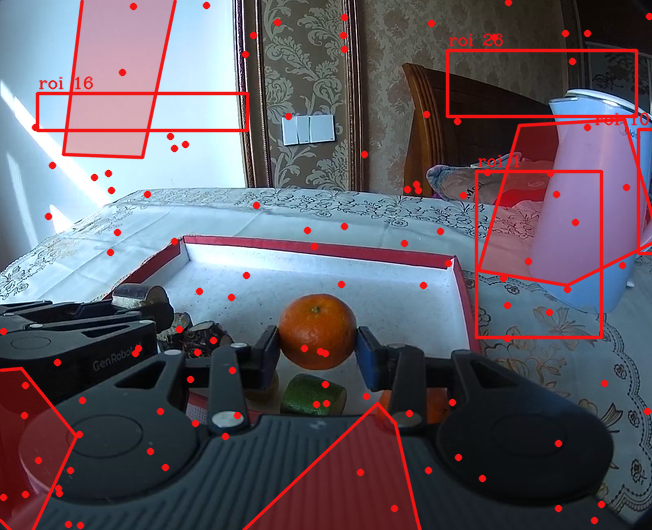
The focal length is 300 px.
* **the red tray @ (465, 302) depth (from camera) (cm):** 22.6
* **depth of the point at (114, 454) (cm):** 3.8
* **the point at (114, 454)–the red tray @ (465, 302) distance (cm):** 24.6
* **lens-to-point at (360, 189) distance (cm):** 108.1
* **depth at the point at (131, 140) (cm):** 75.2
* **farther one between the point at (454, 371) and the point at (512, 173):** point at (512, 173)
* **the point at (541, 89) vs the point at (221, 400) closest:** point at (221, 400)
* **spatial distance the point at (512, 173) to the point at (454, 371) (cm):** 129.6
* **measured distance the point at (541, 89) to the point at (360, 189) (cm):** 170.5
